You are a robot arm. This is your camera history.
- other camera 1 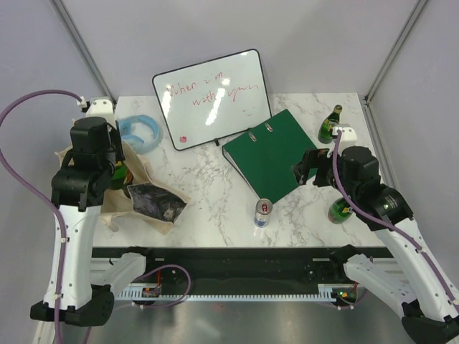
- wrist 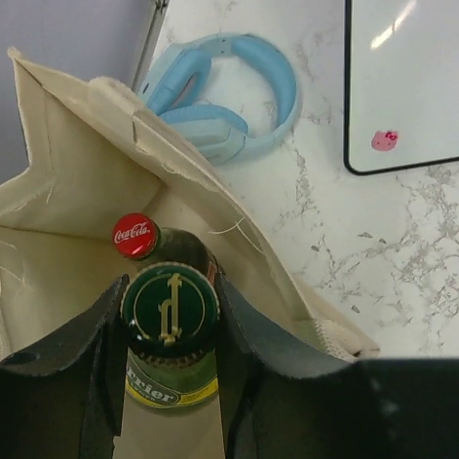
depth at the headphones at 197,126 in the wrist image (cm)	45.1
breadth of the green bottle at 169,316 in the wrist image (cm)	2.3
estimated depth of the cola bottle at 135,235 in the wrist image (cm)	22.7
